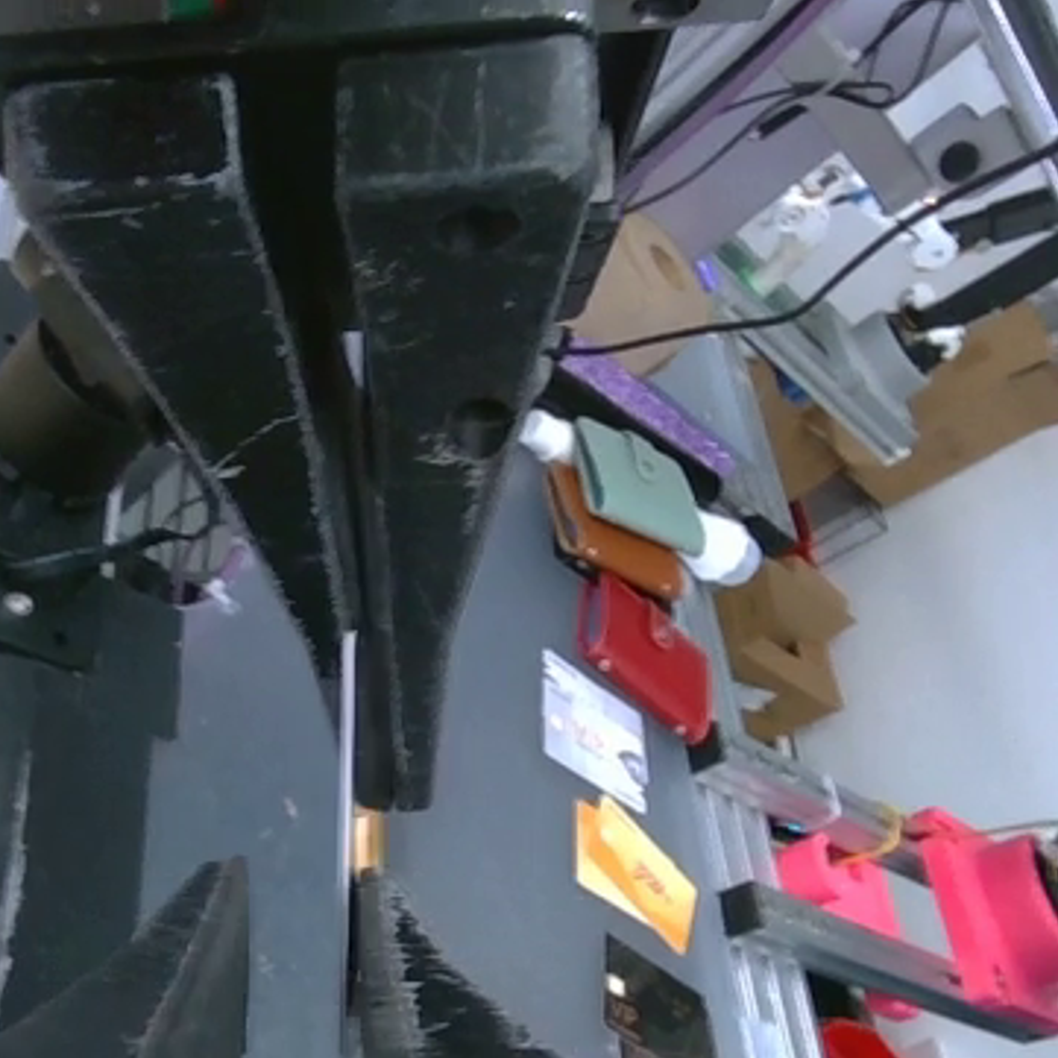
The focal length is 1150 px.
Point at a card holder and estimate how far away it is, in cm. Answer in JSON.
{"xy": [631, 643], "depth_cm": 72.4}
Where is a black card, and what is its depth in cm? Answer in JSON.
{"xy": [652, 1009], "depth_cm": 59.2}
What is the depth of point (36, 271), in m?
0.38
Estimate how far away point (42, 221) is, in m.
0.10
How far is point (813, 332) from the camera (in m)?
1.37
